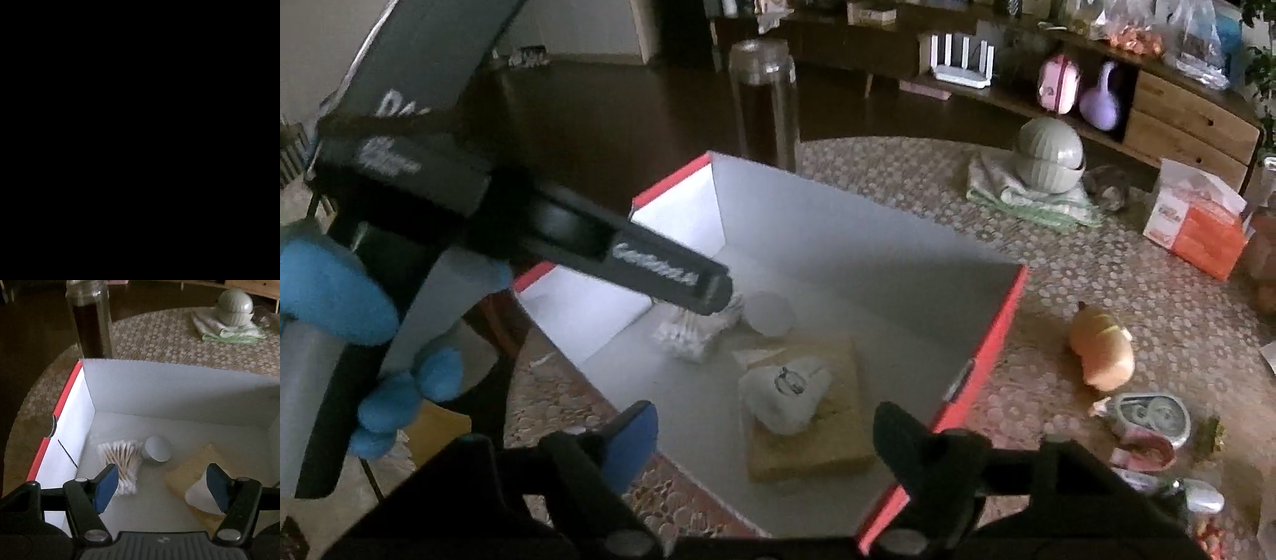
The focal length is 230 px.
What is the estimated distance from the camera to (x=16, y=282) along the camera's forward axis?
1.62 metres

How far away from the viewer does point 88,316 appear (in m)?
0.32

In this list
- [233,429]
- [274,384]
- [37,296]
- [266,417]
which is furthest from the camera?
[37,296]

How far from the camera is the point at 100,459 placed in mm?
307

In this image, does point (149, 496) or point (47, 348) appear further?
point (47, 348)

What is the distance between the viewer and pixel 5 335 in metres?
1.52

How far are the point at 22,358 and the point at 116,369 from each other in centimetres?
133.1

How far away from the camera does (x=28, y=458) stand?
12.80 inches

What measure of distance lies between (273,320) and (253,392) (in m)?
0.42

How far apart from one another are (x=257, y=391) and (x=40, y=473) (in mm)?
269

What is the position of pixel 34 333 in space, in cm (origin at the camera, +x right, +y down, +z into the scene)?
(-79.2, -63.1, 147.1)

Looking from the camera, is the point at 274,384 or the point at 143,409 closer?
the point at 274,384

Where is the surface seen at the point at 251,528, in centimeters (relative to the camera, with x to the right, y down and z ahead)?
(3.4, 3.4, 5.9)

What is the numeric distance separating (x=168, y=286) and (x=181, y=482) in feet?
6.07

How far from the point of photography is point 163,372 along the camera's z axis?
27.1 cm

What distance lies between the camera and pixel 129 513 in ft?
0.88

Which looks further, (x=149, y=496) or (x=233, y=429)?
(x=233, y=429)

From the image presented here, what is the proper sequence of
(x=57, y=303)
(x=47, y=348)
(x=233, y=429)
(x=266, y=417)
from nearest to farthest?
(x=266, y=417) → (x=233, y=429) → (x=47, y=348) → (x=57, y=303)

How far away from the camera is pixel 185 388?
28.5 centimetres

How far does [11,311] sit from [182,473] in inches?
89.12

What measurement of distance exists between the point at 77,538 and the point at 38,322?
1.87 metres

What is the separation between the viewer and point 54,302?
1.71 m

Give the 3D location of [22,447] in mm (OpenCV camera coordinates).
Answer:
(-193, 46, 336)
